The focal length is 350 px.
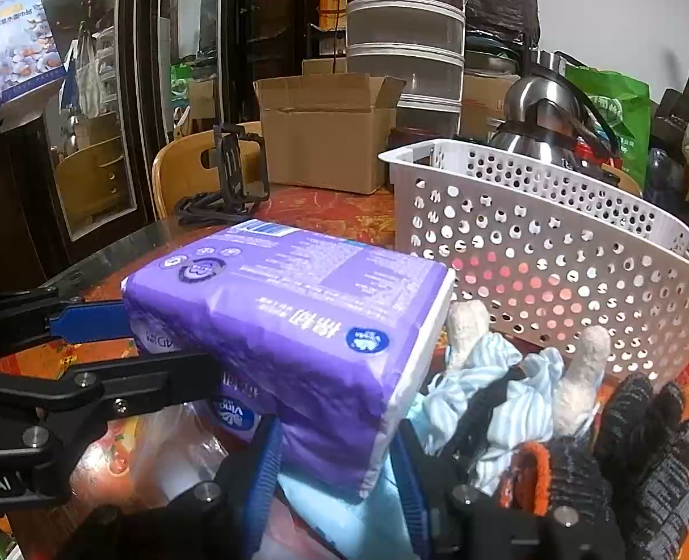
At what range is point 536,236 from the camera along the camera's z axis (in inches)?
7.85

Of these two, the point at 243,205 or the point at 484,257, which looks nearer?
the point at 484,257

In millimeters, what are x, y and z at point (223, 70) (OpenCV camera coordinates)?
(-337, -625, 845)

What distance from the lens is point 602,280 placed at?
18.4cm

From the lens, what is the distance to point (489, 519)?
60mm

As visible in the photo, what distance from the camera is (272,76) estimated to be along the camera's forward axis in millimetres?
1120

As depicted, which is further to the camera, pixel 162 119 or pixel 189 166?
pixel 162 119

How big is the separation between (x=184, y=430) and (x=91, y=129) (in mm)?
1297

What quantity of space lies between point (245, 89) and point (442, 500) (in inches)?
44.07

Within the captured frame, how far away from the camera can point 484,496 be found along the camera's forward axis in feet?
0.226

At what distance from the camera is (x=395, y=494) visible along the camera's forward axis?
124 mm

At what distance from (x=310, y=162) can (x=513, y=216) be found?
1.429 feet

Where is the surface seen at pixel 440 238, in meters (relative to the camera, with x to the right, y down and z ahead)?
(0.068, -0.031, 0.243)

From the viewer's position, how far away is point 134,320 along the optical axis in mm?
132

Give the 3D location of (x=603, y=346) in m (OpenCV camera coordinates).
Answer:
(0.128, 0.027, 0.135)

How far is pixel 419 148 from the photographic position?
0.300 metres

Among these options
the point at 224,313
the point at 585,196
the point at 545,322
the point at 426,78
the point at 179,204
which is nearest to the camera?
the point at 224,313

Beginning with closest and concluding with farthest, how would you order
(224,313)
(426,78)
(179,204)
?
(224,313) → (179,204) → (426,78)

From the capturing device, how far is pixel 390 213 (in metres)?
0.502

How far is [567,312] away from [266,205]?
0.444 metres

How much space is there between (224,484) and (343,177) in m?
0.539

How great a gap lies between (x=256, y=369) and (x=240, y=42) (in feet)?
3.554

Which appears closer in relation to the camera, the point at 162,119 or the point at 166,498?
the point at 166,498
